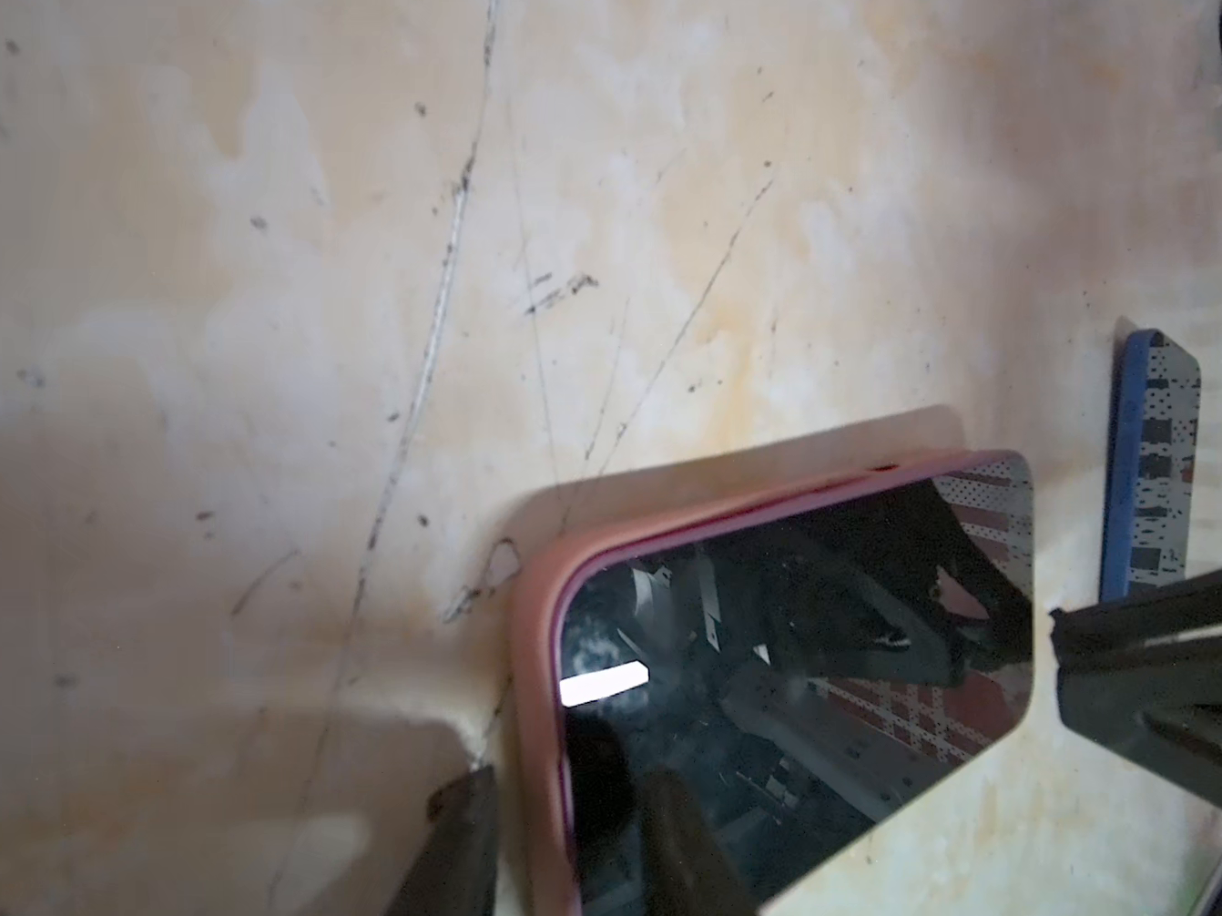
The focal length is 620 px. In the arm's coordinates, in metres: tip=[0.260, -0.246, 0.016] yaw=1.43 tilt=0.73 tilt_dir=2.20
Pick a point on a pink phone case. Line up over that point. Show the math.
Pink phone case: pixel (539, 667)
Spot straight below the gripper: (560, 814)
Offset right in the picture ≈ -0.003 m
Offset up in the picture ≈ 0.021 m
Picture right, in the arm's axes = (cos(yaw), sin(yaw)) = (cos(1.43), sin(1.43)) = (0.140, 0.990)
Picture up, in the arm's axes = (-sin(yaw), cos(yaw)) = (-0.990, 0.140)
Move = offset right × picture right + offset up × picture up = -0.003 × (0.140, 0.990) + 0.021 × (-0.990, 0.140) = (-0.021, 0.000) m
New position = tip + move = (0.260, -0.246) + (-0.021, 0.000) = (0.239, -0.246) m
Length of the move = √((-0.021)² + 0.000²) = 0.021 m
Lined up to begin with (within 0.02 m)? 0.021 ≥ 0.02, so no
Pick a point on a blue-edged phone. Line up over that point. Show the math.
Blue-edged phone: pixel (1153, 466)
Spot straight below the gripper: (560, 814)
Offset right in the picture ≈ 0.277 m
Offset up in the picture ≈ 0.049 m
Picture right, in the arm's axes = (cos(yaw), sin(yaw)) = (cos(1.43), sin(1.43)) = (0.140, 0.990)
Picture up, in the arm's axes = (-sin(yaw), cos(yaw)) = (-0.990, 0.140)
Move = offset right × picture right + offset up × picture up = 0.277 × (0.140, 0.990) + 0.049 × (-0.990, 0.140) = (-0.010, 0.281) m
New position = tip + move = (0.260, -0.246) + (-0.010, 0.281) = (0.250, 0.035) m
Length of the move = √((-0.010)² + 0.281²) = 0.281 m
Lined up to begin with (within 0.02 m)? 0.281 ≥ 0.02, so no
